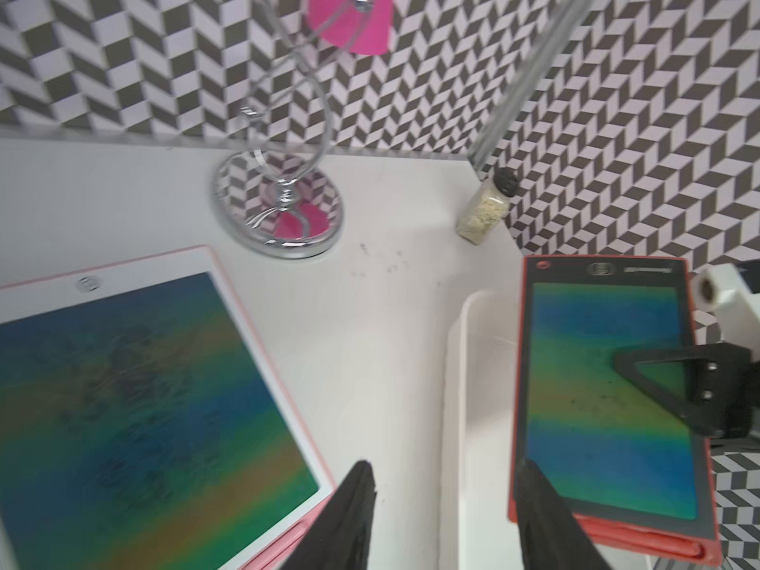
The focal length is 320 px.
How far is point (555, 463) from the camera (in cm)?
24.0
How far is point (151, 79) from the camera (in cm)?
34.7
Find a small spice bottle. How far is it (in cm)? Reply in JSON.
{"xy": [489, 205], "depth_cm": 50.2}
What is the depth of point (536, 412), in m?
0.259
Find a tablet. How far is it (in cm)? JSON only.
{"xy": [130, 452], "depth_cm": 24.4}
